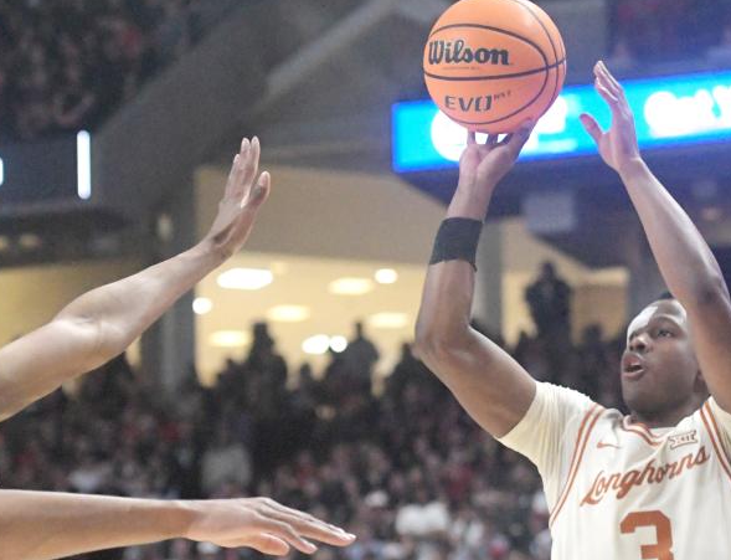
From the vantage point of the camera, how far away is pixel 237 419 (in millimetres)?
19328

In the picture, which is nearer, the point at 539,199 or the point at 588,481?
the point at 588,481

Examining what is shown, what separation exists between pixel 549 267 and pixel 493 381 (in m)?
15.4

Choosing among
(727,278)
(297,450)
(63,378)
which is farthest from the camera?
(727,278)

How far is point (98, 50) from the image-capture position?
21627 millimetres

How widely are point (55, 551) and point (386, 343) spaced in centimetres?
2334

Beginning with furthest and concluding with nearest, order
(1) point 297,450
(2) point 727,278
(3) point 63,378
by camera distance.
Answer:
(2) point 727,278 > (1) point 297,450 > (3) point 63,378

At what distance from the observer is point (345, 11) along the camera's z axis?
24.0 metres

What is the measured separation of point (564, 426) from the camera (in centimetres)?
493

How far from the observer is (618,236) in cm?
2215

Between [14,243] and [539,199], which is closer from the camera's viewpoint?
[539,199]

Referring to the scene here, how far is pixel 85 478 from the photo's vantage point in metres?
18.1

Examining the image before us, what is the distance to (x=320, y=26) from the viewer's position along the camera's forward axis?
24.3 meters

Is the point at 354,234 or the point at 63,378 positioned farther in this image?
the point at 354,234

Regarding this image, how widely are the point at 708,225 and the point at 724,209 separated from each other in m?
1.03

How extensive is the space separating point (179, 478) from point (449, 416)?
9.74 feet

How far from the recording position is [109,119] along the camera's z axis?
68.3ft

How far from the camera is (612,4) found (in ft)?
68.7

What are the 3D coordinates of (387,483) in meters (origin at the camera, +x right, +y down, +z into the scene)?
(0.22, 2.00, 17.10)

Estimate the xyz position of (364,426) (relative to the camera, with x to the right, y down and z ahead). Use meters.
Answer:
(-0.01, 1.59, 18.88)

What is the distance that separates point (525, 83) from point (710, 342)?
1.13 metres

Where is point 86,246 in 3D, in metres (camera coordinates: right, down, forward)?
(-3.81, -0.46, 23.64)

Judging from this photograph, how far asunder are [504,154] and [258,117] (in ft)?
62.7
